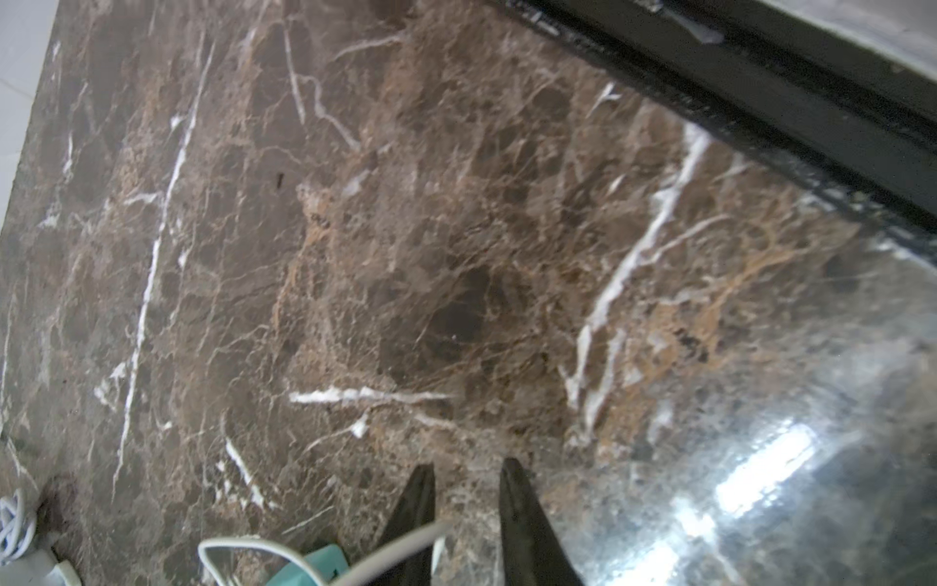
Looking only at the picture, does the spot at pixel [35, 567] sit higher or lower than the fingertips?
Lower
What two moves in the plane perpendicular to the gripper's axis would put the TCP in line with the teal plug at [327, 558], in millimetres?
Left by 64 millimetres and down by 79 millimetres
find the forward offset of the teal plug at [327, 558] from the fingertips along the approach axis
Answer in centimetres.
1.9 centimetres
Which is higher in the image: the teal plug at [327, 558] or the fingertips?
The fingertips
